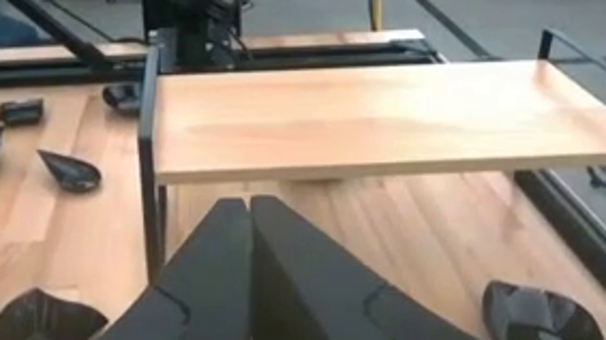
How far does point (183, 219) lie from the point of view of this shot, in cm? 72.3
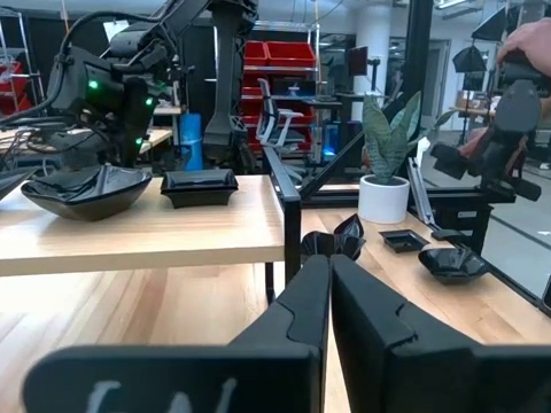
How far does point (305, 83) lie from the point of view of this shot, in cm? 355.4
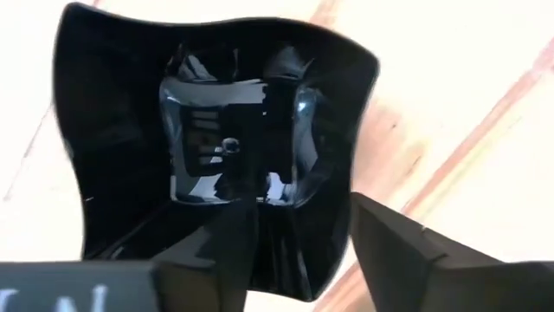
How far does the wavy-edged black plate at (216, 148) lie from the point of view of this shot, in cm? 11.0
